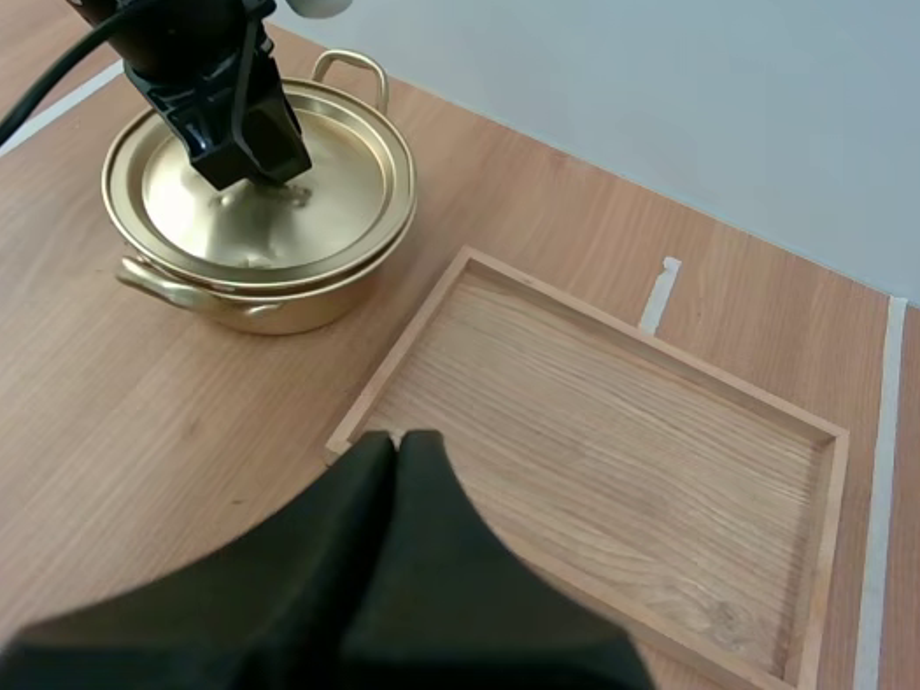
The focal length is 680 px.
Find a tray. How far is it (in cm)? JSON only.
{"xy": [614, 429], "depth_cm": 39.3}
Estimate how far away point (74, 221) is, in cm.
43.3
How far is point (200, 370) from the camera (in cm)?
38.6
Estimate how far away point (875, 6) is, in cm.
36.8
